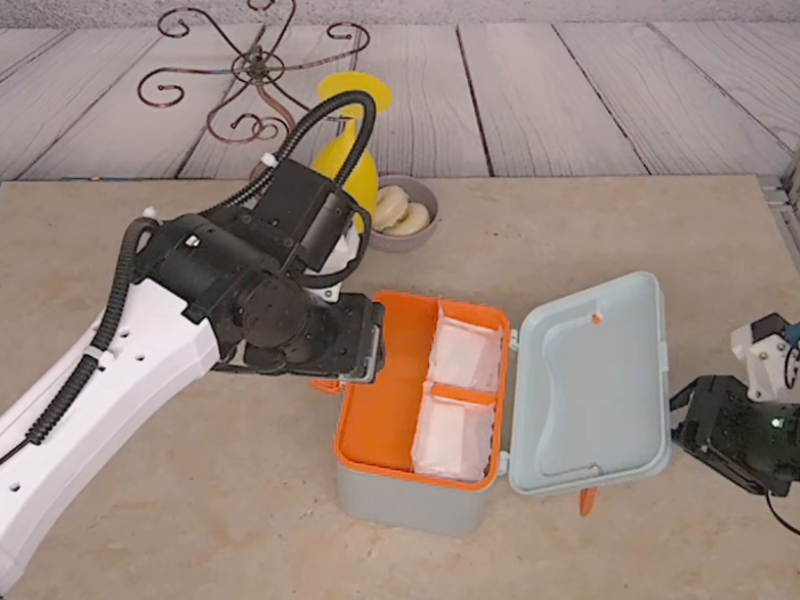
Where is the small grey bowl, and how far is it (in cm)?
(419, 193), 114.1 cm
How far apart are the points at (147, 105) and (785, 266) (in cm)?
85.7
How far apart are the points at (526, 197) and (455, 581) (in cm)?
56.3
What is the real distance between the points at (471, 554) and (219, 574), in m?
0.26
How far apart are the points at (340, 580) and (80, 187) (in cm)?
67.0
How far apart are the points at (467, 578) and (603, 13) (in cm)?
68.7
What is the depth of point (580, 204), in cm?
121.4
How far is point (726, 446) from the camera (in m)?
0.70
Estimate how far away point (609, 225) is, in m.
1.19
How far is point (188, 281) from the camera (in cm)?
51.6
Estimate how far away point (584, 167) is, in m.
1.26
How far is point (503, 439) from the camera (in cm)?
83.9
